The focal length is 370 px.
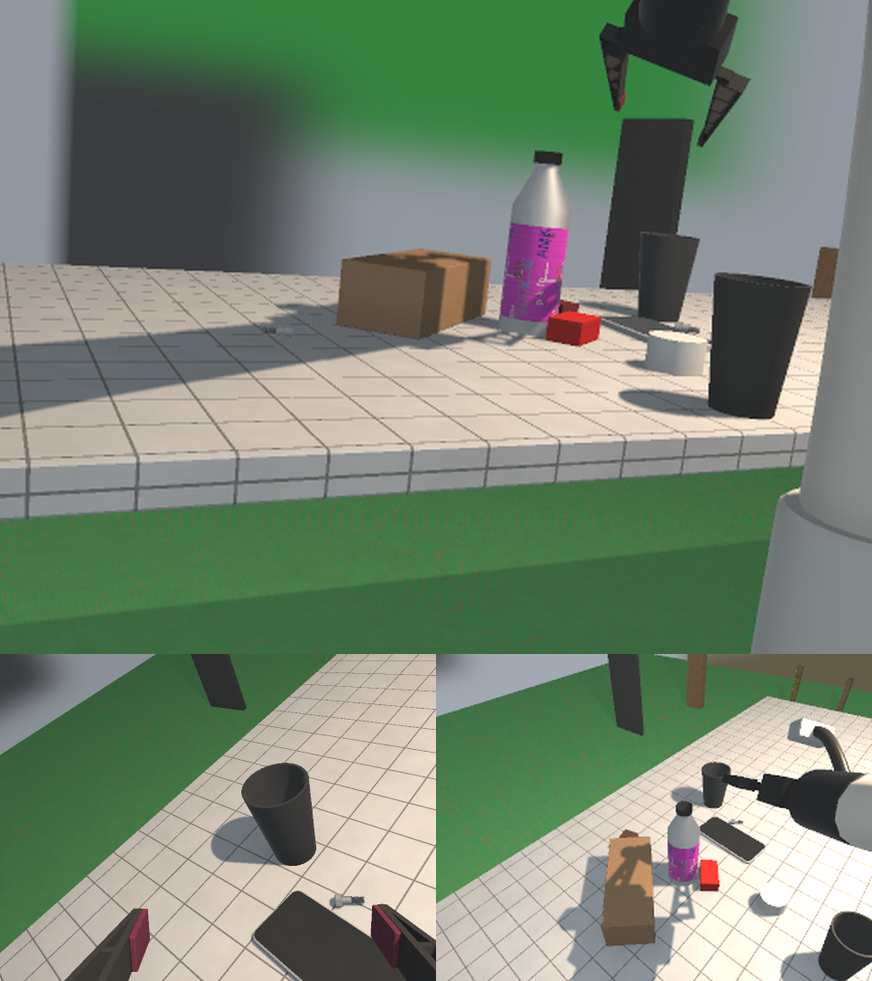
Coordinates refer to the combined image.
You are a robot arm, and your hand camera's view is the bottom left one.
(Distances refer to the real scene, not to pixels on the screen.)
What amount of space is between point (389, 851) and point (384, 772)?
14.5 centimetres

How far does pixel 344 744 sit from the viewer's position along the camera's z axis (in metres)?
0.595

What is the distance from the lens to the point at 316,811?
509mm

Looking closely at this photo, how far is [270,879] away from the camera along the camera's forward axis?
45.5 cm

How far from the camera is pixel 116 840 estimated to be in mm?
2263

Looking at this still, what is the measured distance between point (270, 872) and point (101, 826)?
2132mm

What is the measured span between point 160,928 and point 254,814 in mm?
185

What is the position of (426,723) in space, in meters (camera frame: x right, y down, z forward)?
(0.321, -0.144, 0.562)

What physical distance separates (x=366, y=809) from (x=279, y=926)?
0.652 feet

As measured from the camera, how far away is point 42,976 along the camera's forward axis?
46.9cm

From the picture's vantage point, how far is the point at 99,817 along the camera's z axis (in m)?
2.517

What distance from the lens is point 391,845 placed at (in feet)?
1.402

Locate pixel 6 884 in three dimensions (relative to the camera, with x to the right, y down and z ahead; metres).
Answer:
(-1.293, 0.409, 2.323)

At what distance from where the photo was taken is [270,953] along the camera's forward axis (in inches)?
14.86

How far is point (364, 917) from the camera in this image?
0.378 m

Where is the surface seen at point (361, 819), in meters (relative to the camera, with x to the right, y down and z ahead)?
(0.184, 0.002, 0.472)

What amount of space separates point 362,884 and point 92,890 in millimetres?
373

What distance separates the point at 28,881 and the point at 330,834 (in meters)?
2.230
